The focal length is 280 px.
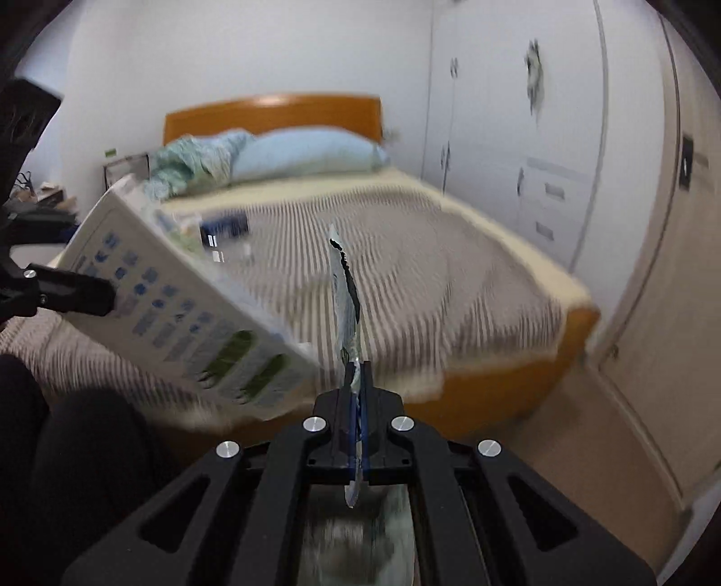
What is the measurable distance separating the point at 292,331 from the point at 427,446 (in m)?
0.32

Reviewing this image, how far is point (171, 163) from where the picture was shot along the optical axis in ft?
3.42

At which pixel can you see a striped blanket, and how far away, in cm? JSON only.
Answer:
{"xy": [428, 271], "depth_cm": 53.5}

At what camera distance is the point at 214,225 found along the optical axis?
1.964 feet

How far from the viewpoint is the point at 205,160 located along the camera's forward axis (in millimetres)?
1066

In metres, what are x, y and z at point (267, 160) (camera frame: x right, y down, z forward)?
(-0.497, -0.745, 1.307)

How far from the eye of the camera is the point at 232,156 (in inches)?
47.36

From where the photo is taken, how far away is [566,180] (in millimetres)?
890

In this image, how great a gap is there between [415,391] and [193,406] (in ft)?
0.98

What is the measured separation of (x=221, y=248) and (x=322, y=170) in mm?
1003

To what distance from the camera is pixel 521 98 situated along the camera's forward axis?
98.2cm

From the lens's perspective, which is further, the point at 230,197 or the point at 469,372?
the point at 230,197

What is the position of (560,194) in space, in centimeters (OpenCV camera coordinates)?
(91.0, -47.2, 94.5)

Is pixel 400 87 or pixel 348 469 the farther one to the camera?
pixel 400 87

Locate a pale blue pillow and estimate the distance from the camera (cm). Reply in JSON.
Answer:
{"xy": [307, 153], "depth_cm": 134.8}

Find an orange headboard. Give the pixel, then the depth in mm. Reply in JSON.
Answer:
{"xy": [271, 113], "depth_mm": 1661}

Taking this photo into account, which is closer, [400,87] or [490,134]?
[490,134]

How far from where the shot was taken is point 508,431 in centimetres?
68.6

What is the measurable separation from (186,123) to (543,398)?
263.3cm

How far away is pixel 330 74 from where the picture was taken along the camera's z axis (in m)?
1.65

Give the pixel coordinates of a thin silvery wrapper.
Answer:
[345,293]
